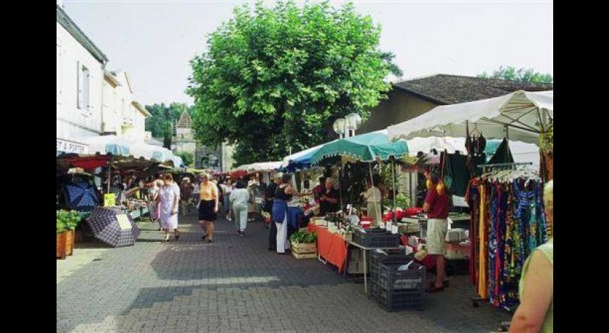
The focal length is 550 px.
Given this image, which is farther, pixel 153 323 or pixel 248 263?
pixel 248 263

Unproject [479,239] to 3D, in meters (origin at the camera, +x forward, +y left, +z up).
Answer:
(6.93, -2.21, -0.93)

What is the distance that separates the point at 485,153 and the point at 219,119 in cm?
1595

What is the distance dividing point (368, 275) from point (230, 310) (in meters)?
2.86

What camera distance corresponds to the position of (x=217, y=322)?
22.1ft

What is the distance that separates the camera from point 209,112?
24.1 m

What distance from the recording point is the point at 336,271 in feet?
33.6

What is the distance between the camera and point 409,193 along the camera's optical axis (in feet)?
77.6

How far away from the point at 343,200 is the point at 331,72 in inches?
378

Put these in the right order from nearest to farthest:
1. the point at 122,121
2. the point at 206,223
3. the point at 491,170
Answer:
the point at 491,170
the point at 206,223
the point at 122,121

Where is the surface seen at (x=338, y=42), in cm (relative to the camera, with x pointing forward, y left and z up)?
(2252, -139, 511)

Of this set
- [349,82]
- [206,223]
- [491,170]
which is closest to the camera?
[491,170]

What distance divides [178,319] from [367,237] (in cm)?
304

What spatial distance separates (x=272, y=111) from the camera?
70.9 ft

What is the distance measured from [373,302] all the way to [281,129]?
17.2m

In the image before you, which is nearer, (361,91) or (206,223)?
(206,223)

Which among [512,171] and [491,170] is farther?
[491,170]

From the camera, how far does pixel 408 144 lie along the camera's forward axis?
1026cm

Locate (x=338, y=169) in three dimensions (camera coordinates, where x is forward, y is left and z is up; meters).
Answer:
(14.56, -0.92, -0.09)

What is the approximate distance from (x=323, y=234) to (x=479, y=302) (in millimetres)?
4209

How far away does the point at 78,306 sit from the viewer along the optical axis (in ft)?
25.0

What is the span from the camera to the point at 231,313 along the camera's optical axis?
7.18 meters

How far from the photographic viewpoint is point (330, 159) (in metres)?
14.4
